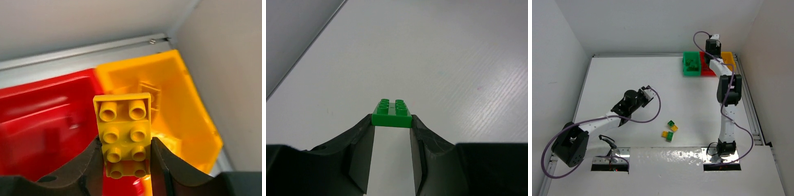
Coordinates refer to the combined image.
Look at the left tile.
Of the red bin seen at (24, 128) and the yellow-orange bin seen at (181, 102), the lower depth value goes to the red bin.
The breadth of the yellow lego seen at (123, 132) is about 1.2 inches.
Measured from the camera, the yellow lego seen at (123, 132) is 4.8 inches away.
